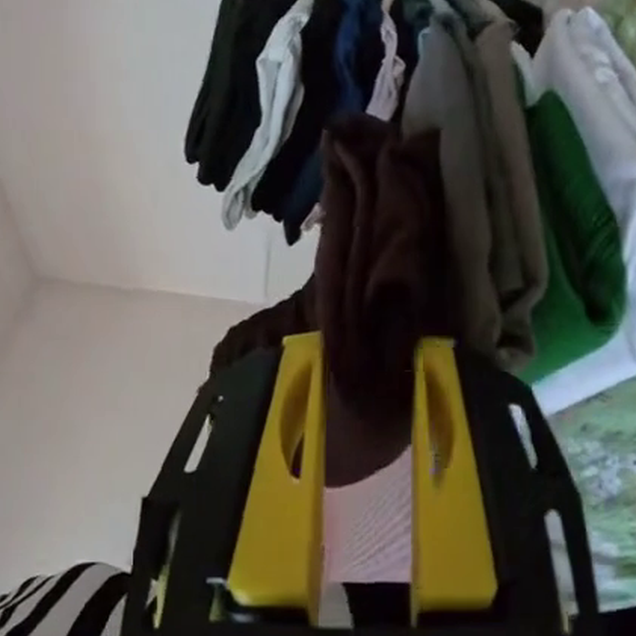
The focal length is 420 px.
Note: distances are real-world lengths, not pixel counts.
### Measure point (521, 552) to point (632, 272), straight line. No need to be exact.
12 cm

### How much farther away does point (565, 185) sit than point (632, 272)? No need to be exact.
2 cm

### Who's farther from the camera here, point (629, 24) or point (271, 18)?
point (271, 18)

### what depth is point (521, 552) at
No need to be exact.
6 cm

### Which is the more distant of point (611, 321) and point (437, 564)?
point (611, 321)

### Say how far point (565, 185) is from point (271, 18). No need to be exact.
26 cm

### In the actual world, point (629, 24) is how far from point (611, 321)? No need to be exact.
16 cm

